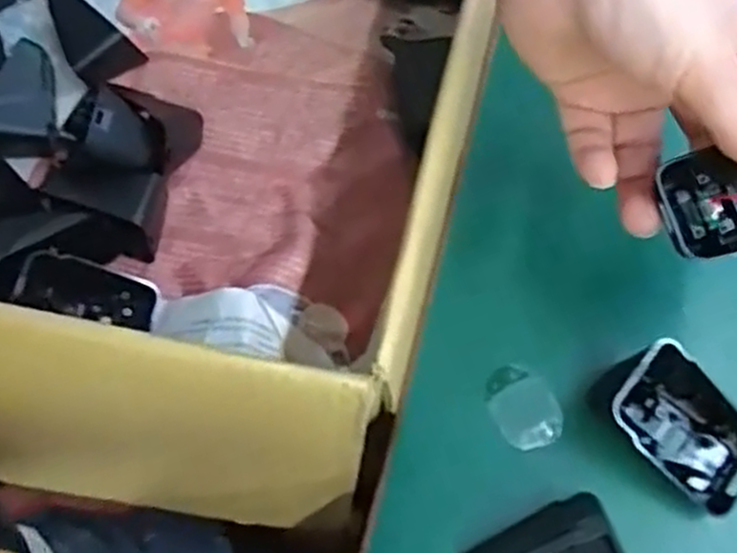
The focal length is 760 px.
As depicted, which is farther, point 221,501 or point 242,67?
point 242,67

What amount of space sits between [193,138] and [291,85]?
0.230ft

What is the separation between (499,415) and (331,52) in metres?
0.252

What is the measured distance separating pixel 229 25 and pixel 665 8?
321mm

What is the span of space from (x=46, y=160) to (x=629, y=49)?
13.91 inches

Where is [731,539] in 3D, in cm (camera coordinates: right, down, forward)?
(15.5, 10.9, 34.2)

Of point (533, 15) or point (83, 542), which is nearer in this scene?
point (533, 15)

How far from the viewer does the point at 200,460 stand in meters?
0.369

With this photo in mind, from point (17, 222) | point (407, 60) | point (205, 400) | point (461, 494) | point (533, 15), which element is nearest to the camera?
point (533, 15)

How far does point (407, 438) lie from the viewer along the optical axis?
36.1cm

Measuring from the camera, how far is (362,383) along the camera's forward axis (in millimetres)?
292

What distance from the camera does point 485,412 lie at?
36.0cm

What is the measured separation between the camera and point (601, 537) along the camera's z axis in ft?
1.020

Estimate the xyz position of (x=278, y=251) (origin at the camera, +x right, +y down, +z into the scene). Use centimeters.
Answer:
(-4.9, -1.6, 42.4)

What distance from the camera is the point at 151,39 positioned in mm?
492

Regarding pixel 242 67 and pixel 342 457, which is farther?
pixel 242 67

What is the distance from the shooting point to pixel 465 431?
359mm

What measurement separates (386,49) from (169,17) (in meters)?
0.151

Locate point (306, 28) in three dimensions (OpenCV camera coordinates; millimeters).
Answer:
(-41, -165, 486)

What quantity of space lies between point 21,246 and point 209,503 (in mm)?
166

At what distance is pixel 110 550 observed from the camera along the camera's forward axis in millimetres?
496

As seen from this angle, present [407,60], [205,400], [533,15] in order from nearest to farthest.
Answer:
[533,15] < [205,400] < [407,60]

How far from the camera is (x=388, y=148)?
0.450 meters
